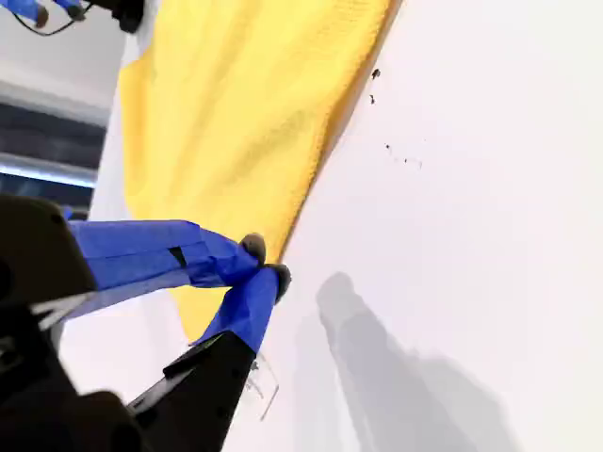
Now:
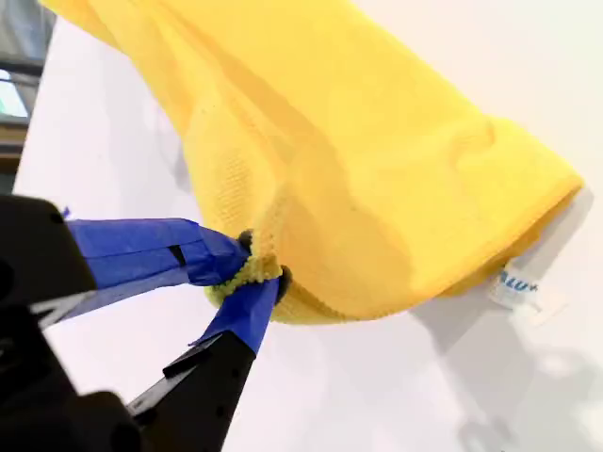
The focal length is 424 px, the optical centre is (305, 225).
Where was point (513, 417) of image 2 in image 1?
out of view
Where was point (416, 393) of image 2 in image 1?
out of view
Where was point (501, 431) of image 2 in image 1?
out of view
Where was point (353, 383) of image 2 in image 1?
out of view
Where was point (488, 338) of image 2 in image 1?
hidden
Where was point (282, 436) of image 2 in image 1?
out of view
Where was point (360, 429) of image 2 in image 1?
out of view
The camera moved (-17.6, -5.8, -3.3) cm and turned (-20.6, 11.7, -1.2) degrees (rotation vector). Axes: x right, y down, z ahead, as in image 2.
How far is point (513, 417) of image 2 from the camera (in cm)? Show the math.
In image 1: out of view, so can't triangulate
Estimated depth ≈ 21.4 cm
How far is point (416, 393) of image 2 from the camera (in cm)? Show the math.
In image 1: out of view, so can't triangulate
Estimated depth ≈ 24.4 cm
